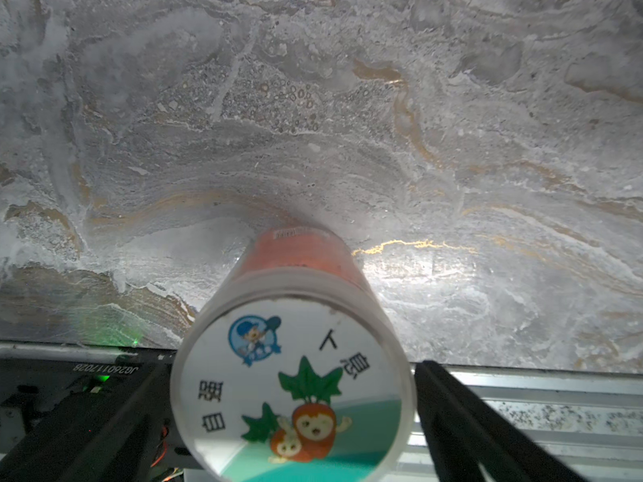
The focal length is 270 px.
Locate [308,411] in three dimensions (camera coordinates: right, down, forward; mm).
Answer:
(-5, 49, 86)

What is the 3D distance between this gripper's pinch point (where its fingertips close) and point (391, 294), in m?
0.100

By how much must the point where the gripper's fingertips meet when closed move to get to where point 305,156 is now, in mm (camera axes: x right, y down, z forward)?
(1, -92, 59)

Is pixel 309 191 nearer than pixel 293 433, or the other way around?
pixel 293 433

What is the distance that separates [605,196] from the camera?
172 mm

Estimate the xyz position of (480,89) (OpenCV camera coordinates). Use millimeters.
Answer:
(86, -78, 154)

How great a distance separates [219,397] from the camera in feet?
0.276

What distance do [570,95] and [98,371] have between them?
32.7cm

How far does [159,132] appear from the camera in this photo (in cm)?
14.7

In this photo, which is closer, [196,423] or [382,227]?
[196,423]

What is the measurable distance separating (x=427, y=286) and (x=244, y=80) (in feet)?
0.525

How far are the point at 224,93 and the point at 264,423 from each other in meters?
0.150

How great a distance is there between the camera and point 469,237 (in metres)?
0.174

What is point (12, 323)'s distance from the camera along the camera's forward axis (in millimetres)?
173

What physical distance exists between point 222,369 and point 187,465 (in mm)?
163

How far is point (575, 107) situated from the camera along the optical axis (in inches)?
6.28

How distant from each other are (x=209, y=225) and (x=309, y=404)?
116mm

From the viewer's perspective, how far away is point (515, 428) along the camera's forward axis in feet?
0.242

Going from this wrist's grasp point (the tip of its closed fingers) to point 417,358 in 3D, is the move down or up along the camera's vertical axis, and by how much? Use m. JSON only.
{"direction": "down", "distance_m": 0.027}

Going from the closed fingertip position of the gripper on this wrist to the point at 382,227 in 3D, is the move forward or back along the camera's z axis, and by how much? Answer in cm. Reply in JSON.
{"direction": "forward", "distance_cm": 7.2}

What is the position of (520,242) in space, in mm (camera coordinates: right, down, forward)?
(117, 0, 176)

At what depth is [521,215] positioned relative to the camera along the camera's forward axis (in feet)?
0.565

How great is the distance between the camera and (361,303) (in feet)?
0.289

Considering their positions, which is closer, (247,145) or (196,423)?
(196,423)

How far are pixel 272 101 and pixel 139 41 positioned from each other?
0.266 feet
